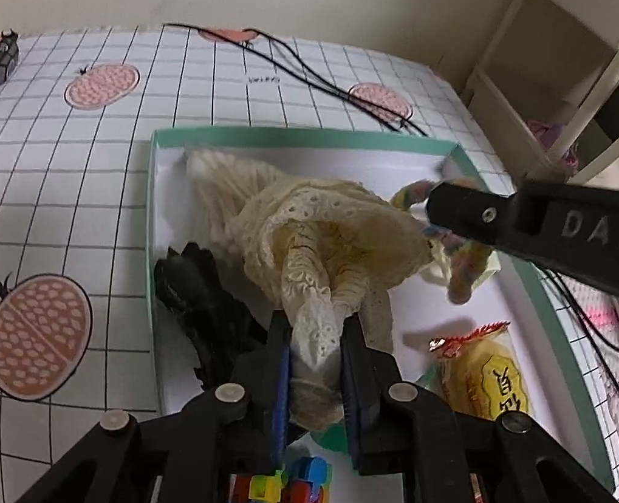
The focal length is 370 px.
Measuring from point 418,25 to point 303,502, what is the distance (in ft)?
1.694

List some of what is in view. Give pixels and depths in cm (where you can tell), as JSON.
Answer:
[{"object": "yellow snack packet", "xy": [485, 380], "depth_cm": 16.9}, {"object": "cream lace scrunchie", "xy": [314, 234]}, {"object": "black clip", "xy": [205, 313], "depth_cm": 15.1}, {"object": "green-rimmed tray", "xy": [150, 234], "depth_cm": 17.7}]

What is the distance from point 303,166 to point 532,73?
1.580 ft

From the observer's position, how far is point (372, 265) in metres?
0.129

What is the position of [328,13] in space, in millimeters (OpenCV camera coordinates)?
(24, -290, 391)

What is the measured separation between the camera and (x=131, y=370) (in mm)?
157

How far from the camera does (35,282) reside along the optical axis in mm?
162

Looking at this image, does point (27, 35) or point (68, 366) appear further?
point (27, 35)

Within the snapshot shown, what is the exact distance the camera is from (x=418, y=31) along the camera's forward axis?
42.4cm

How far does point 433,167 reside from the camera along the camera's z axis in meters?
0.293

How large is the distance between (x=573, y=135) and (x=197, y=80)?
0.390m

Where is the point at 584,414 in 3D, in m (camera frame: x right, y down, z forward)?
(0.175, 0.109, 0.175)

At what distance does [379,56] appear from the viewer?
15.83 inches

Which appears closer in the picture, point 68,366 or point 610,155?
point 68,366

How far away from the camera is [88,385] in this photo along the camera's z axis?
0.146 meters

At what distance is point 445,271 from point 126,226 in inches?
7.59

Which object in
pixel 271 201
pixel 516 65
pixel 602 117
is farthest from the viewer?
pixel 602 117

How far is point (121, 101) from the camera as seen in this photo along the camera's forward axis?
253mm
